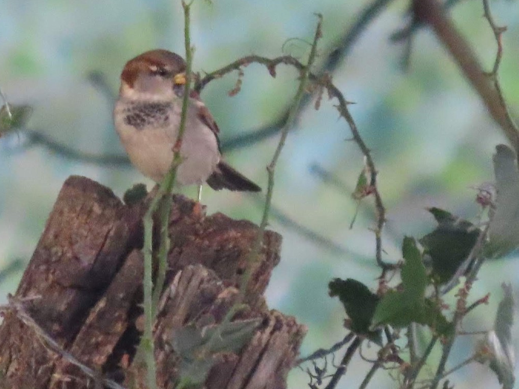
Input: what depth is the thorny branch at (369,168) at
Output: 71.1 cm
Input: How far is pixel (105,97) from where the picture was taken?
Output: 103.6 cm
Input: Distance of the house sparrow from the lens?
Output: 83.8 cm
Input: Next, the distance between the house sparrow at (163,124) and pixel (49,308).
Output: 22.7 cm
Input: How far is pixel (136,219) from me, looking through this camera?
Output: 67.4 cm
